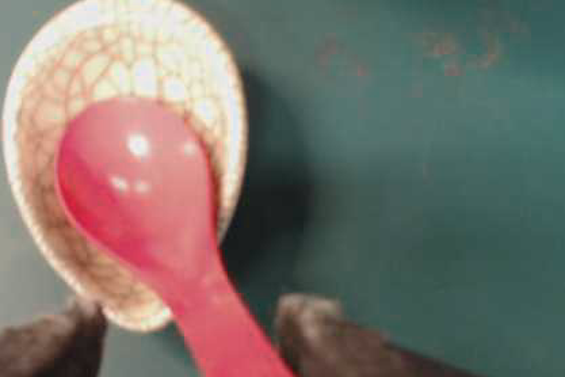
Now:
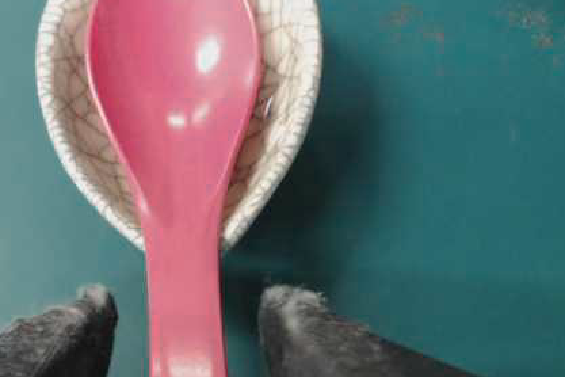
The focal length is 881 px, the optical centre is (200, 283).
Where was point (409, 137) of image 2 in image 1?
[334, 176]
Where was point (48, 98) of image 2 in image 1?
[16, 190]
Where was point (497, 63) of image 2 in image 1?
[412, 96]
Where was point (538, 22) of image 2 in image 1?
[449, 50]
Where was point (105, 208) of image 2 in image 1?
[74, 289]
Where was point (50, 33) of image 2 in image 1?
[12, 126]
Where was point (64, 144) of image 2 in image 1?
[34, 232]
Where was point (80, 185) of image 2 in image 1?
[52, 269]
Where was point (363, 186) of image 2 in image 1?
[295, 226]
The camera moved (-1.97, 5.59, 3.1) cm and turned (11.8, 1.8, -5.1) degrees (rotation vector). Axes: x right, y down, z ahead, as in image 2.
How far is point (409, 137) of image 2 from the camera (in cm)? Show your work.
Same point in image 1: (334, 176)
Lens distortion: small
Without the rotation = (334, 176) rotated by (-11.8, -1.8, 5.1) degrees = (306, 369)
Parallax in y = 369 - 137 = 232 px
Pixels from centre = 369 - 283 = 86 px
Depth = (focal length * move down - pixels from centre * move ahead) / parallax = (881 * 5.59 - 86 * 3.1) / 232 = (4924.79 - 266.6) / 232 = 4658.19 / 232 = 20.1 cm
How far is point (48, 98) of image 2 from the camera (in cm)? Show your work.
Same point in image 1: (16, 190)
Lens distortion: small
Without the rotation = (16, 190) rotated by (-11.8, -1.8, 5.1) degrees = (-12, 354)
Parallax in y = 354 - 98 = 256 px
Pixels from centre = 354 - 283 = 71 px
Depth = (focal length * move down - pixels from centre * move ahead) / parallax = (881 * 5.59 - 71 * 3.1) / 256 = (4924.79 - 220.1) / 256 = 4704.69 / 256 = 18.4 cm
